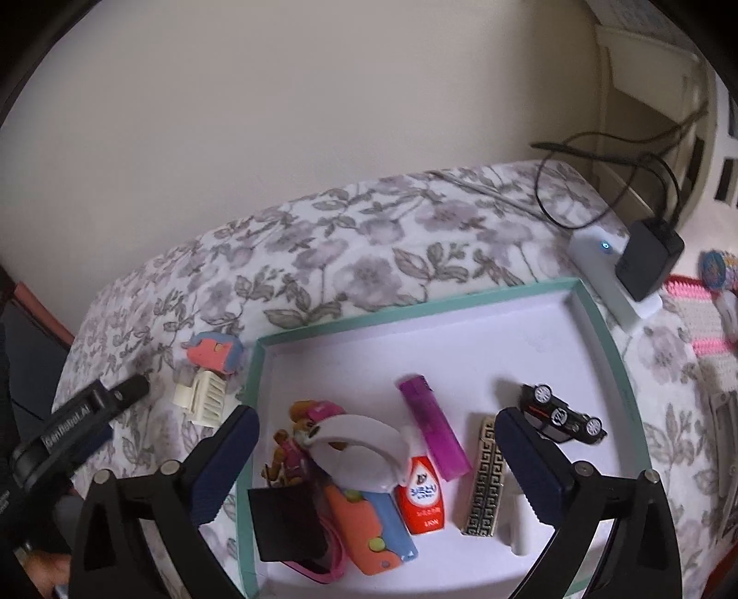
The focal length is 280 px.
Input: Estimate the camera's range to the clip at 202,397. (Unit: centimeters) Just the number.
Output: 22.6
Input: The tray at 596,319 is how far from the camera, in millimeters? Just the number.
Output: 177
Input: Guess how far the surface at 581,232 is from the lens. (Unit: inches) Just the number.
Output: 8.7
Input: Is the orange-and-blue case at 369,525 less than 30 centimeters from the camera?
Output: Yes.
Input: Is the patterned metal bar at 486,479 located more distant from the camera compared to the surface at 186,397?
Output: No.
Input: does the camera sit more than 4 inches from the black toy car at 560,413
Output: Yes.
